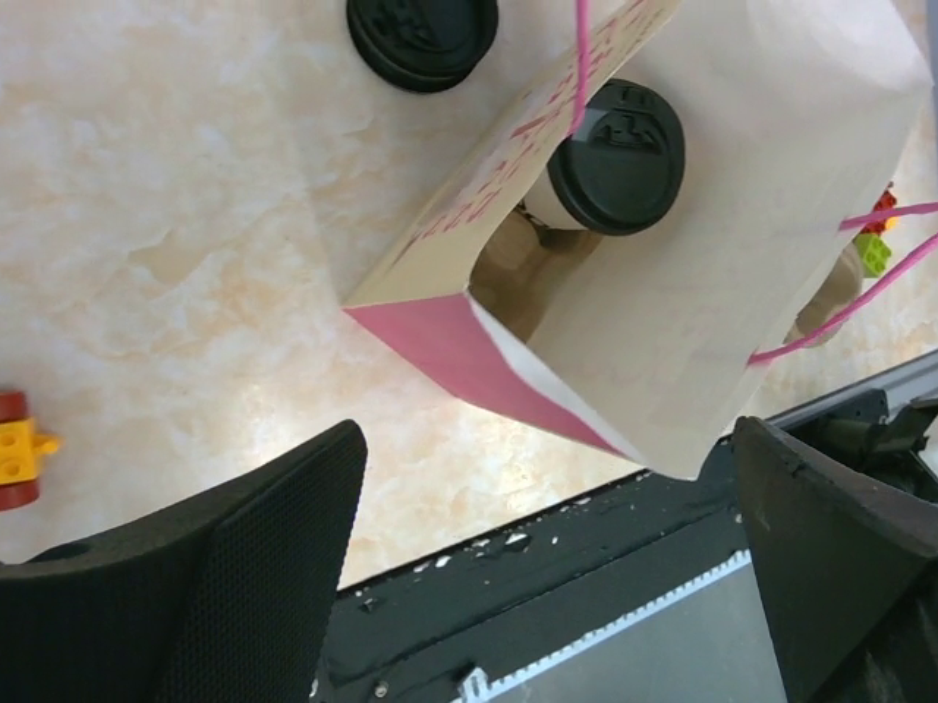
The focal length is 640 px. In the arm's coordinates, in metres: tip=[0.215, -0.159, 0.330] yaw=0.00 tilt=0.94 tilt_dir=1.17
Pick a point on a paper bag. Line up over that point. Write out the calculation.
Paper bag: at (604, 358)
Spot straight below the gripper: (331, 367)
Error right in the picture ≈ 0.119 m
Error up in the picture ≈ 0.010 m
Picture right, in the arm's axes = (cos(yaw), sin(yaw)) = (cos(0.00), sin(0.00)) = (1.000, 0.000)
Picture up, in the arm's axes = (-sin(yaw), cos(yaw)) = (0.000, 1.000)
Move = error right * picture right + error up * picture up = 0.119 * (1.000, 0.000) + 0.010 * (0.000, 1.000) = (0.119, 0.010) m
Target = tip + move = (0.215, -0.159) + (0.119, 0.010) = (0.334, -0.149) m
Length of the move = sqrt(0.119^2 + 0.010^2) = 0.119 m
Already lined up (within 0.02 m)? 0.119 >= 0.02, so no
